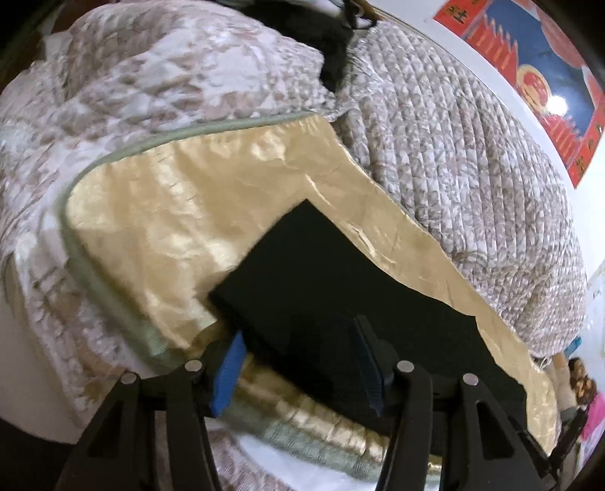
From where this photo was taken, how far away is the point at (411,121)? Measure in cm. Around 41.0 cm
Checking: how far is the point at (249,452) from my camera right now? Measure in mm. Around 80 mm
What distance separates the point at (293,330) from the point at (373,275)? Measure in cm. Around 11.8 cm
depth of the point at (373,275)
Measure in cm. Around 21.4 cm
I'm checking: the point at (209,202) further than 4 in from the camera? Yes
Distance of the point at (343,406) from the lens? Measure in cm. Around 10.9 cm
